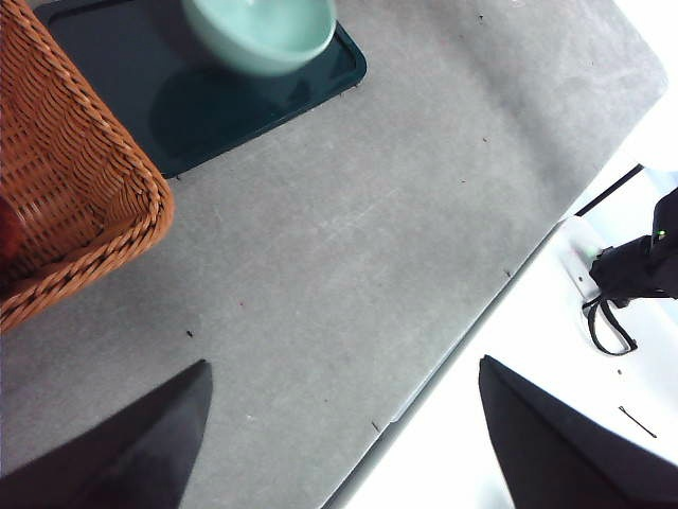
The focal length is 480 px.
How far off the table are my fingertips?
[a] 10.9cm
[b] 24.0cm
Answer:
b
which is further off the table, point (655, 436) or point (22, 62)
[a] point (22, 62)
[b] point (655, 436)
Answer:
a
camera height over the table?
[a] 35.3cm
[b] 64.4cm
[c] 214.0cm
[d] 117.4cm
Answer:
a
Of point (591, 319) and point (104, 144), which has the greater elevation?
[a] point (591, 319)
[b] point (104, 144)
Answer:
b
